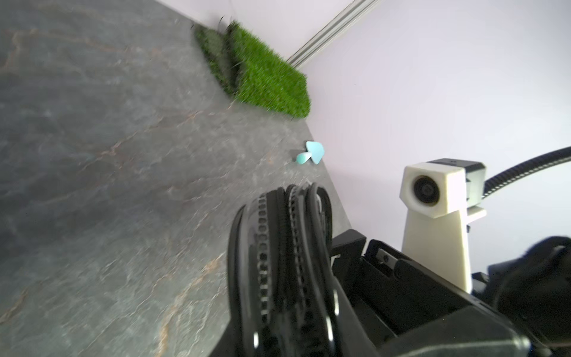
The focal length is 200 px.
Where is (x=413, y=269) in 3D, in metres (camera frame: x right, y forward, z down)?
(0.077, 0.123, 0.054)

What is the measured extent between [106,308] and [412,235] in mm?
248

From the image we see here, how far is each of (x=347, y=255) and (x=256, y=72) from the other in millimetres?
385

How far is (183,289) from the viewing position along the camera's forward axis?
0.720 ft

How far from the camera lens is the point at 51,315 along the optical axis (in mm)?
146

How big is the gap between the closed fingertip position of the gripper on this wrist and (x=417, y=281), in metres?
0.08

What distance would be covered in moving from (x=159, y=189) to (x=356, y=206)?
2.052ft

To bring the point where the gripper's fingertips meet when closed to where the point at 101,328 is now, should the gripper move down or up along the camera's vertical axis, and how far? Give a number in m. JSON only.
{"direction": "down", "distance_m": 0.066}

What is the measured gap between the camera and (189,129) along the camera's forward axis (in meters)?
0.30

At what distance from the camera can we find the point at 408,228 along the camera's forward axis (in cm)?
13.3

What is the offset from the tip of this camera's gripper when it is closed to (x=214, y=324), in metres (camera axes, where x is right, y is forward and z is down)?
(-0.085, 0.137, 0.110)

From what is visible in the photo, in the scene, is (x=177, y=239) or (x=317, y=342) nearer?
(x=317, y=342)

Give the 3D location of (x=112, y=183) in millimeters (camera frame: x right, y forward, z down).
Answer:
(-178, 204, 7)

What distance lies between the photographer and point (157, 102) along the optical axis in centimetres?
27.6

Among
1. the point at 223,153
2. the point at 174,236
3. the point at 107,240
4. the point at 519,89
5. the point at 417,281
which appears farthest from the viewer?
the point at 519,89

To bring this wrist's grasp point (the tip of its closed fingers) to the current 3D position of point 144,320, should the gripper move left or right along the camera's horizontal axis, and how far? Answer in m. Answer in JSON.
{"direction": "left", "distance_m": 0.133}

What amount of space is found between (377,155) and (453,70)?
289 millimetres

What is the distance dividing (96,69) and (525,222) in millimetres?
946

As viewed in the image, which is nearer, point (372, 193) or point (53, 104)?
point (53, 104)

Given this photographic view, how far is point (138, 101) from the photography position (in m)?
0.26

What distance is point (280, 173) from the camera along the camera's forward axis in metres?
0.46

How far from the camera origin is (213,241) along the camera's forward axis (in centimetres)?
26.9

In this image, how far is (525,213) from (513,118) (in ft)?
0.79

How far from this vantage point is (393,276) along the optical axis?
136 mm

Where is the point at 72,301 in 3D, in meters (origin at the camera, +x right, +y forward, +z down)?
(-0.168, 0.156, 0.092)

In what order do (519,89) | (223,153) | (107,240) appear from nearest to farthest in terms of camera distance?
(107,240), (223,153), (519,89)

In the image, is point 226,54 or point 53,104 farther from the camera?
point 226,54
